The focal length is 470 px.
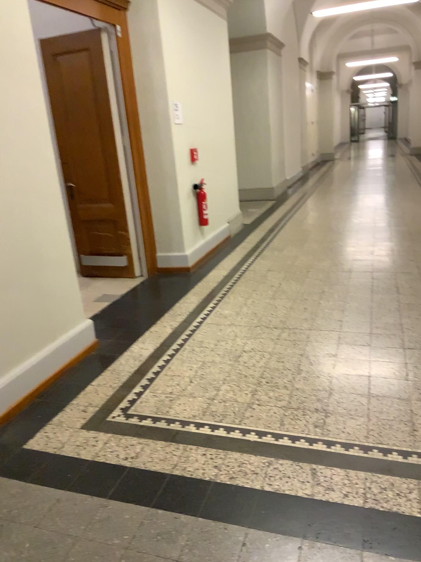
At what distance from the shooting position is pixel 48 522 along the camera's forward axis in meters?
1.82

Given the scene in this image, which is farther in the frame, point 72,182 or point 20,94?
point 72,182

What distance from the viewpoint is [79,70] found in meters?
4.41

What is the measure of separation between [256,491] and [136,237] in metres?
3.27

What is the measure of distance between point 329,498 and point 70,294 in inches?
81.7

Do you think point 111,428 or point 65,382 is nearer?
point 111,428

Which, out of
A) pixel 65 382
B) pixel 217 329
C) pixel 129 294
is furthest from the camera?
pixel 129 294

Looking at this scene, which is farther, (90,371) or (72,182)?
(72,182)

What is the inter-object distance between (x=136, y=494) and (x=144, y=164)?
3.50 meters

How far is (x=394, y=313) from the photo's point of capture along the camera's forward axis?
343 centimetres

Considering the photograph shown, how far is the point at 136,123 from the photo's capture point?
4625 millimetres

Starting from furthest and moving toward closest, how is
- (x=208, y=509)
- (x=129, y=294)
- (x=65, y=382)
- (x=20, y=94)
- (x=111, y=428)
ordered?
(x=129, y=294)
(x=65, y=382)
(x=20, y=94)
(x=111, y=428)
(x=208, y=509)

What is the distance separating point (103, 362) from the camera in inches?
122

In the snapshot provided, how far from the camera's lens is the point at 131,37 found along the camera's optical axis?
440 cm

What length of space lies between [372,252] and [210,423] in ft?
10.7

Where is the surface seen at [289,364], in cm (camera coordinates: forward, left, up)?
(287, -49, -55)

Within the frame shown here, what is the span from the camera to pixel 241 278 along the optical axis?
14.8 ft

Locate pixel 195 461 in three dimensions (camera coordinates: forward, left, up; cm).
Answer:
(209, 6, -83)

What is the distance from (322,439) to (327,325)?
1.30 metres

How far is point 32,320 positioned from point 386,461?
2.06 meters

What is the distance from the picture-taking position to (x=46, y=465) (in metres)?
2.14

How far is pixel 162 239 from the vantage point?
498 centimetres

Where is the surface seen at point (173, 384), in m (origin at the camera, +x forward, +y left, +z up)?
(2.76, 0.21, -0.65)
